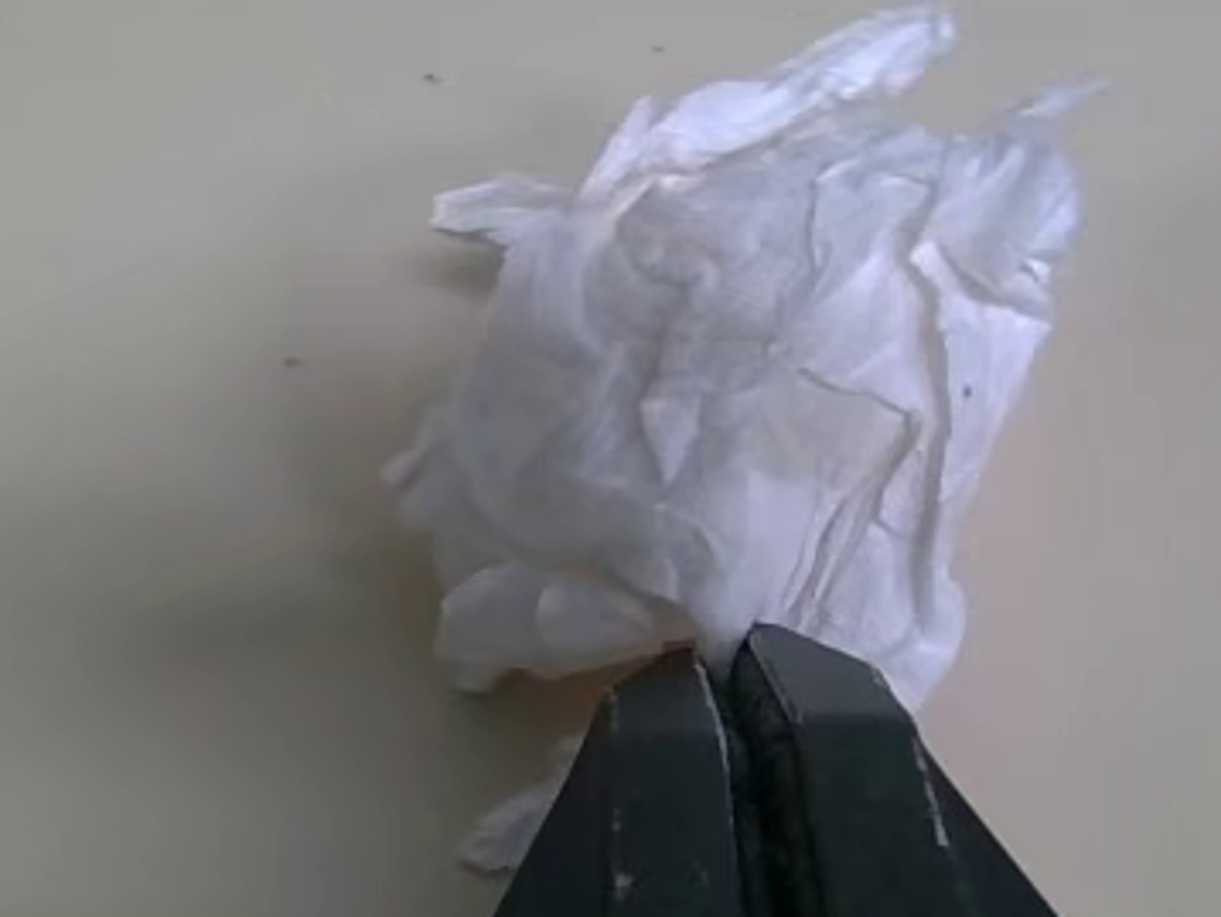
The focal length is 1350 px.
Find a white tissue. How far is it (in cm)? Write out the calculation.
Position in the image: (745, 376)
Opposite edges: (480, 339), (1033, 360)
Apparent span = sqrt((1033 - 480)^2 + (360 - 339)^2) = 553 px
Actual span: about 4.5 cm
Depth = focal length * actual span / apparent span = 1350 * 4.5 / 553 = 11.0 cm
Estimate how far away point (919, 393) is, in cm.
10.4
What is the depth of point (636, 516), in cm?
10.1
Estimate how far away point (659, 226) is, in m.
0.106
